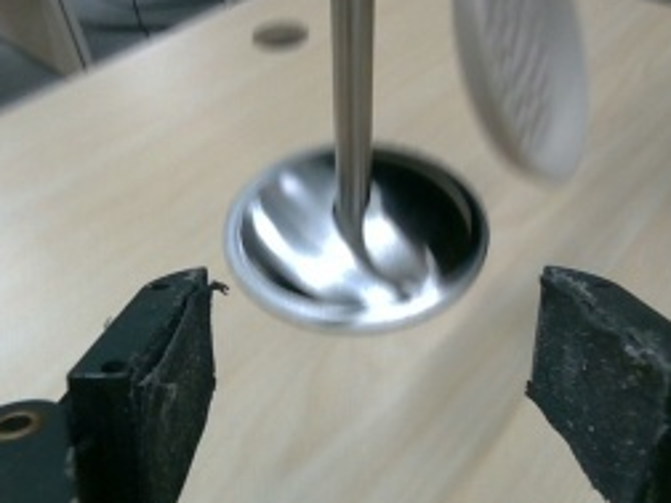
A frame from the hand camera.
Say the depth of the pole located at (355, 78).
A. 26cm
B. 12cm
A
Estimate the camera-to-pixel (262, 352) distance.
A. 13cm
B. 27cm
B
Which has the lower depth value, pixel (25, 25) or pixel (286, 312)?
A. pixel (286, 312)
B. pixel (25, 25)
A
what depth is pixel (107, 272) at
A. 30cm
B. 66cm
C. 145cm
A
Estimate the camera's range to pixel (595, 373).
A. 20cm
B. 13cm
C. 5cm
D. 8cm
D
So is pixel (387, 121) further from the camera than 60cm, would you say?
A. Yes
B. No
B
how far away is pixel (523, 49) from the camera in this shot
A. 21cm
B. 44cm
A
